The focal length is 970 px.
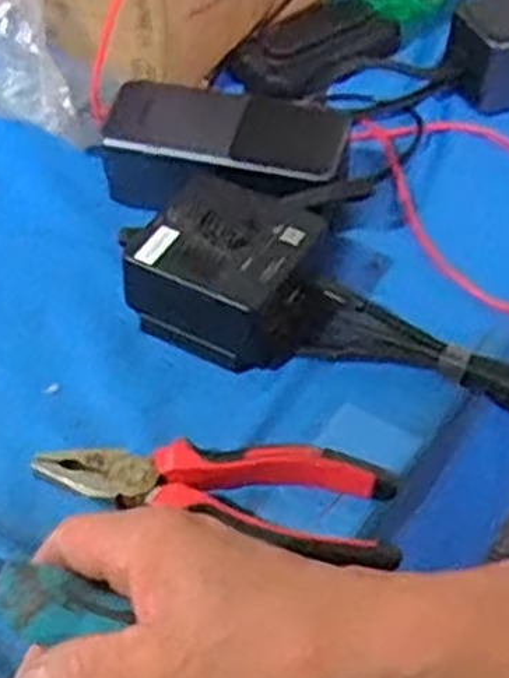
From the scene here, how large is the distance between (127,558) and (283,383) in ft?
0.501

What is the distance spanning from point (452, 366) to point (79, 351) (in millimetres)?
181

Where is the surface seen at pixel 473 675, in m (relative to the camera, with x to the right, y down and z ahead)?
(0.067, 0.103, 0.294)

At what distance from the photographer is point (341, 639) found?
11.51 inches

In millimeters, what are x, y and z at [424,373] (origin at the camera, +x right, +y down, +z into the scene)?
(80, 17, 466)

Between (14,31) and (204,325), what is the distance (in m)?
0.280

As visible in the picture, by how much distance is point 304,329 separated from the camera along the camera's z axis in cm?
46.1

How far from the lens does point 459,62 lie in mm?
594

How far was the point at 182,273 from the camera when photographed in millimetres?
464

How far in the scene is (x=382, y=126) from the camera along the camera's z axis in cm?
59.6

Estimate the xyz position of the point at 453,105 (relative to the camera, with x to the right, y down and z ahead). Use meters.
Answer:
(0.117, -0.137, 0.601)

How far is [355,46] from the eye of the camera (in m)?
0.646

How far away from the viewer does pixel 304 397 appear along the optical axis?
456mm

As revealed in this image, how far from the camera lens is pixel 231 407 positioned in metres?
0.454

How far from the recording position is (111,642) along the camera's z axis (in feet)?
1.014

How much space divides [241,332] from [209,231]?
52 millimetres

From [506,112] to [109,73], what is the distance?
239mm
